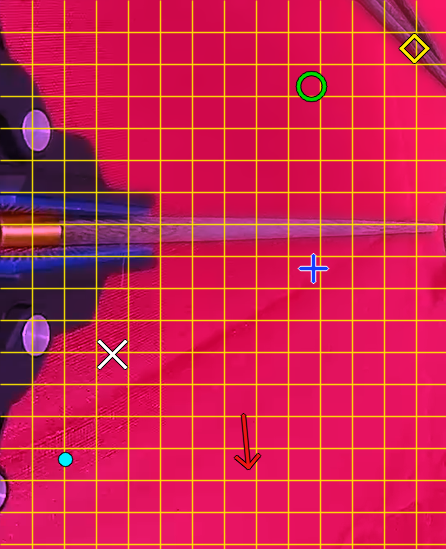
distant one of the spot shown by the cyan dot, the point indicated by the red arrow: The point indicated by the red arrow
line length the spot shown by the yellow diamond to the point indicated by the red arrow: 24.2 centimetres
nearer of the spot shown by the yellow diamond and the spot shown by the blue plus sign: The spot shown by the blue plus sign
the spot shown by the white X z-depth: 13.5 centimetres
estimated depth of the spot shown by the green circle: 19.5 centimetres
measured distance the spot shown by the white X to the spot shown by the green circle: 13.1 centimetres
